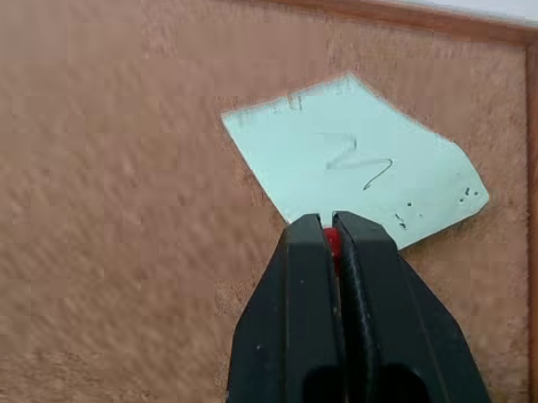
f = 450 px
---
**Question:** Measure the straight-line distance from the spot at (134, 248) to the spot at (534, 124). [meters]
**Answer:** Approx. 0.135 metres

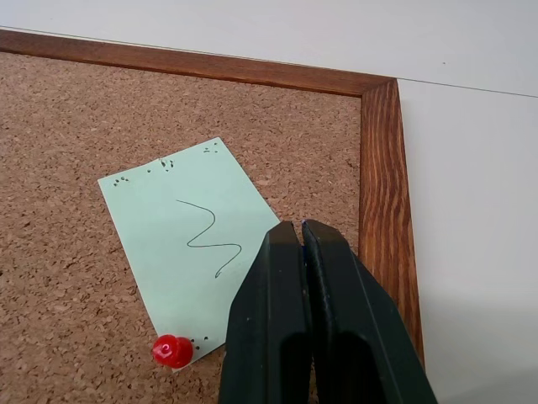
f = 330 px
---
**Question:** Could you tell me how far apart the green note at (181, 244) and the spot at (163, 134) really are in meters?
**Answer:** Approx. 0.057 metres

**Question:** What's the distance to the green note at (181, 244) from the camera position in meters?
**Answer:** Approx. 0.112 metres

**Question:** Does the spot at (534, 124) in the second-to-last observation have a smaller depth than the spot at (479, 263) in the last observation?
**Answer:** No

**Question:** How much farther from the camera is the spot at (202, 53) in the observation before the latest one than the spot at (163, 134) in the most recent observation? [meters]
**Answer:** 0.035 metres

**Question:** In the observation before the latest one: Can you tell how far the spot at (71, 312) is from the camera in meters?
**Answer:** Approx. 0.110 metres

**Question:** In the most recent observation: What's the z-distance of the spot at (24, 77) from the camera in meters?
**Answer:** Approx. 0.166 metres

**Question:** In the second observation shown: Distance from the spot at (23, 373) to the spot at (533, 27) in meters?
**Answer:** Approx. 0.346 metres

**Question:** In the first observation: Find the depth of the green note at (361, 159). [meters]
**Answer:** Approx. 0.133 metres

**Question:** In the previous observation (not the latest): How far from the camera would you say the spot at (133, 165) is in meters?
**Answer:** Approx. 0.141 metres

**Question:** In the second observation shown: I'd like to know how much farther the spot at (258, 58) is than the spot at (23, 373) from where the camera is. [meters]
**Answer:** Approx. 0.112 metres

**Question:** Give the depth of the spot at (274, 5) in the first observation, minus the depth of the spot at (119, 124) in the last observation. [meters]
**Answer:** 0.057 metres

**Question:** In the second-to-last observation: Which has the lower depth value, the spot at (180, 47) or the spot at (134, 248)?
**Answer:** The spot at (134, 248)

